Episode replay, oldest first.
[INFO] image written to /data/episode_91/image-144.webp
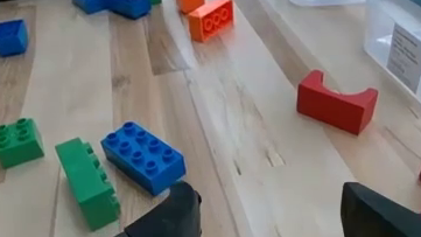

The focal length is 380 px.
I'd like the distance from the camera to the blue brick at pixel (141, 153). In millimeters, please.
284 millimetres

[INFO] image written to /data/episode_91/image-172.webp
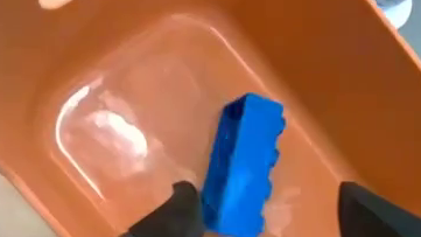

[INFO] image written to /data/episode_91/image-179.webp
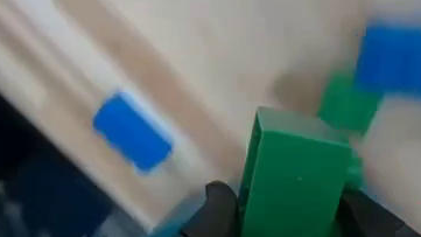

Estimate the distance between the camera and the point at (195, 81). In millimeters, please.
275 millimetres

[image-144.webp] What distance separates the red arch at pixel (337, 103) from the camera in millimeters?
309 millimetres

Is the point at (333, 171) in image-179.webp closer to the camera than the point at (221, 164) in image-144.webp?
yep

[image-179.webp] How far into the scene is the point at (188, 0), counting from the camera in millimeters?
244 millimetres

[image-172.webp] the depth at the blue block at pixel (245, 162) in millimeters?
171 millimetres

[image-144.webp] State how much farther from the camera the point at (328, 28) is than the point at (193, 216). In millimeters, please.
363 millimetres

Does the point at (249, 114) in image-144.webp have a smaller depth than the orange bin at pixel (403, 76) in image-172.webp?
nope

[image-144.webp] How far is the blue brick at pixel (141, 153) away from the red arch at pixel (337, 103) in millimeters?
163 millimetres

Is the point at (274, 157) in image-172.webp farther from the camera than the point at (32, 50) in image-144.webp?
nope

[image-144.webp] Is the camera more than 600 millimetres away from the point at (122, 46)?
nope

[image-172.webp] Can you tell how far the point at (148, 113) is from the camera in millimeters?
194 millimetres

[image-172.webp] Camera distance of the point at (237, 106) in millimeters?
184 millimetres

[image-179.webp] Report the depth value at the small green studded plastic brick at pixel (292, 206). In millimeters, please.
81 millimetres

